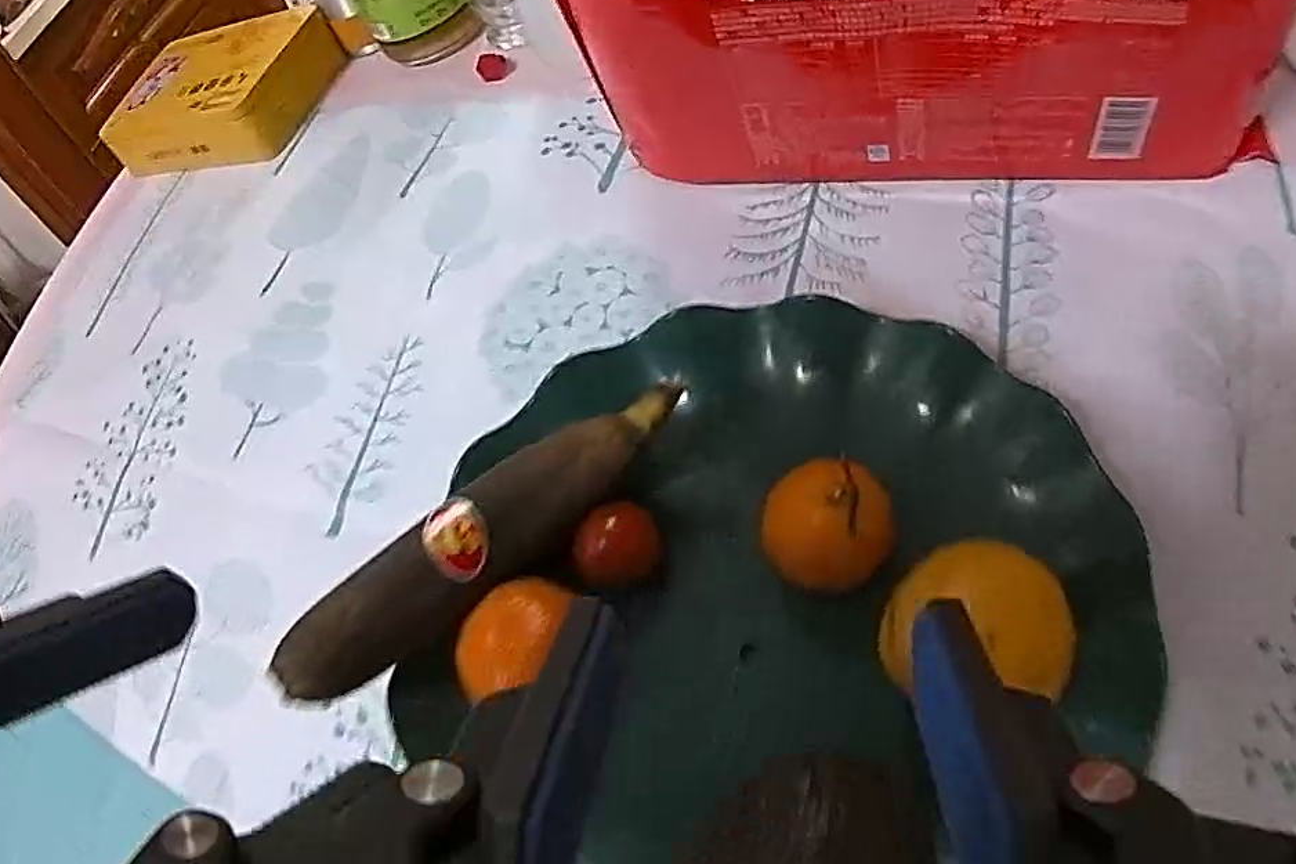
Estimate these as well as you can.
[request] One statement says the tree-print cloth at (257, 368) is right of the image centre; another says it is left. Which should be rejected, the second or the first?
[reply] the first
[request] Hit the yellow box at (225, 94) sideways toward the farthest side edge of the frame. Which way is that, left or right?
[reply] right
[request] To get the yellow box at (225, 94) out of the picture by the shortest sideways route, do I slide it right or left?
[reply] left
